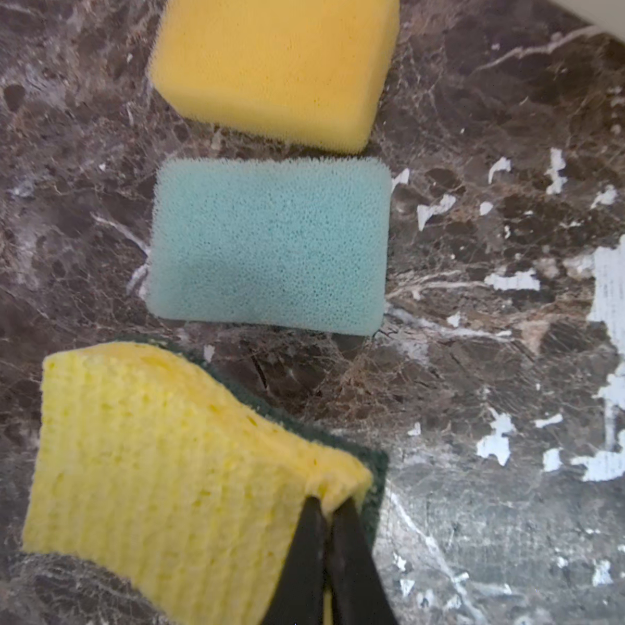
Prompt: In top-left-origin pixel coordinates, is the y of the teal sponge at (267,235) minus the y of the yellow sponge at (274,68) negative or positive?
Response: positive

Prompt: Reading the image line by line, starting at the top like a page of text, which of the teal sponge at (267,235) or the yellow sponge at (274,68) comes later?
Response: the teal sponge

